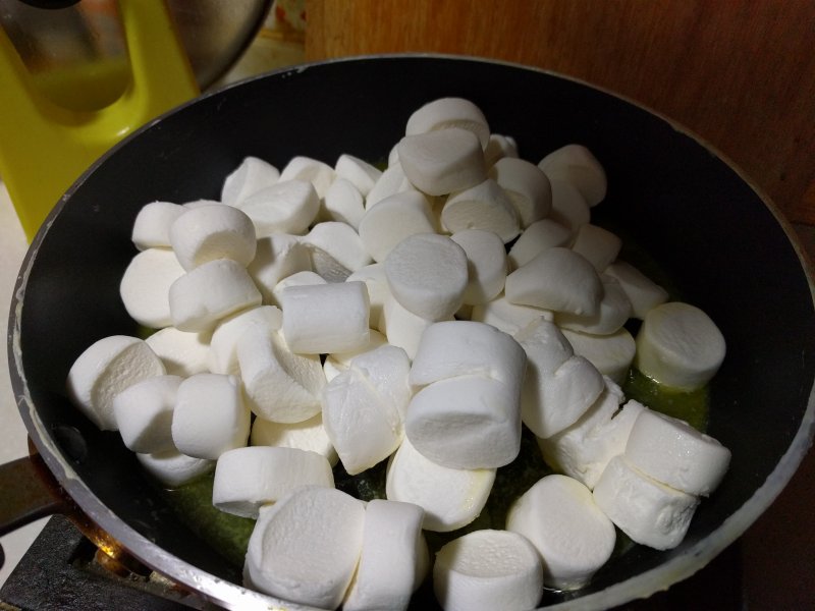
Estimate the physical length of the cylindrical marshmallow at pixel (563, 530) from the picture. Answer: 3 centimeters
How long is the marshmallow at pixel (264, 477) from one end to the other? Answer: 3 centimeters
